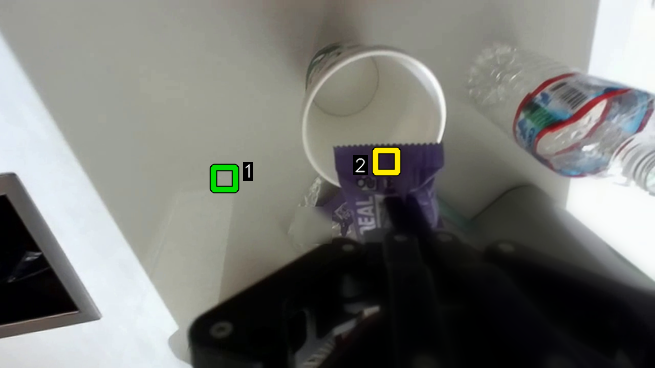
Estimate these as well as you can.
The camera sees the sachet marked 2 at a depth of 6.4 inches.
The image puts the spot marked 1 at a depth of 14.3 inches.
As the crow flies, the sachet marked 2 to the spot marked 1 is 9.3 inches.
